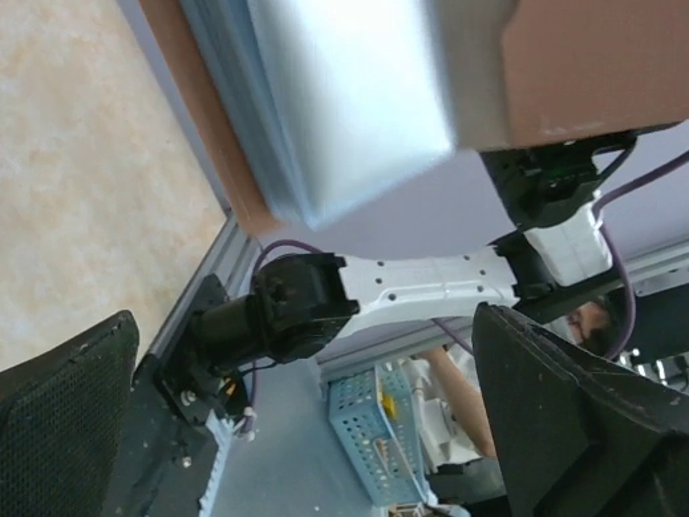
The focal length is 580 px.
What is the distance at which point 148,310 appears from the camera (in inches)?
19.38

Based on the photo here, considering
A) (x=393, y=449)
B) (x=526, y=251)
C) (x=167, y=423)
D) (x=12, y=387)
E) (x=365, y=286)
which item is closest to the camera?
(x=12, y=387)

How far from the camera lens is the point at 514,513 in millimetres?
120

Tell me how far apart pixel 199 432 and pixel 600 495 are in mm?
450

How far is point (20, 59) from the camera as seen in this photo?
43.2 cm

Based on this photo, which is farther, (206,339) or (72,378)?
(206,339)

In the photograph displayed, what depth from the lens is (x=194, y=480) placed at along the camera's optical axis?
46.0 centimetres

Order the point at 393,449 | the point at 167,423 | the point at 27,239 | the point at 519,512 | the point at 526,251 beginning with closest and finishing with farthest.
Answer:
the point at 519,512
the point at 27,239
the point at 167,423
the point at 526,251
the point at 393,449

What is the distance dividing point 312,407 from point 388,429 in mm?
120

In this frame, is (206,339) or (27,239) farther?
(206,339)

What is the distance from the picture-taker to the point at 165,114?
68.6 centimetres

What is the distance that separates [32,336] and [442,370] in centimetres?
112.3

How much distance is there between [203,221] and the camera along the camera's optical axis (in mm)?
683

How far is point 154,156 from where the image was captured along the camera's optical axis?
61.7 cm

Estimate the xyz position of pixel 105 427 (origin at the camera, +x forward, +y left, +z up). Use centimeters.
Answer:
(11.6, 4.9, -3.5)

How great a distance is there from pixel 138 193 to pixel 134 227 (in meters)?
0.048

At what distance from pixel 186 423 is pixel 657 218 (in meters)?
0.708

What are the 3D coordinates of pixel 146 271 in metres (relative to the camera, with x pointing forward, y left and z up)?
(0.515, 0.181, -0.012)

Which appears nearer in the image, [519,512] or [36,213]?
[519,512]

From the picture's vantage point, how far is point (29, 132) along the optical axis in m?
0.414

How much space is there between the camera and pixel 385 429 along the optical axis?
85.3 cm

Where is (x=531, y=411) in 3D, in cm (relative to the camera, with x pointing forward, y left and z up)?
(11.3, -3.6, -2.9)

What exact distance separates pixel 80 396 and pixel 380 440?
0.803m
